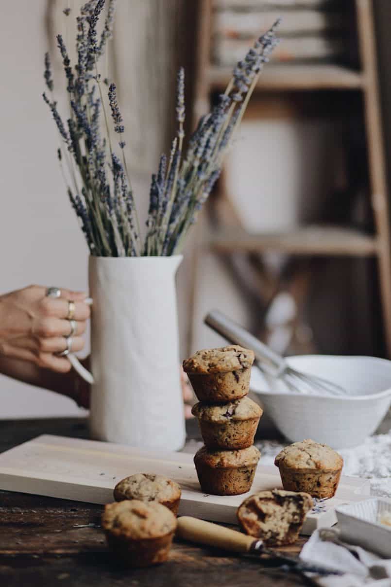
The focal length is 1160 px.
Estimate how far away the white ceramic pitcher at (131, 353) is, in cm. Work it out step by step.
Endpoints: (136, 257), (138, 447)
True size ~ 20.1 cm
Apparent size = sqrt((138 - 136)**2 + (447 - 257)**2) = 190 px
Distance from the camera = focal length * true size / apparent size = 1160 * 20.1 / 190 = 122.7 cm
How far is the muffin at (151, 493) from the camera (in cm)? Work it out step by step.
Endpoints: (116, 484), (181, 498)
True size ~ 5.9 cm
Apparent size = sqrt((181 - 116)**2 + (498 - 484)**2) = 66 px
Distance from the camera = focal length * true size / apparent size = 1160 * 5.9 / 66 = 103.7 cm
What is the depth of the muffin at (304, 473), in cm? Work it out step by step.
Endpoints: (274, 464), (343, 464)
True size ~ 6.2 cm
Apparent size = 343 - 274 = 69 px
Distance from the camera = focal length * true size / apparent size = 1160 * 6.2 / 69 = 104.2 cm
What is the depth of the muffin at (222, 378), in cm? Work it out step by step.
Endpoints: (182, 365), (252, 365)
True size ~ 6.4 cm
Apparent size = 252 - 182 = 70 px
Distance from the camera = focal length * true size / apparent size = 1160 * 6.4 / 70 = 106.1 cm
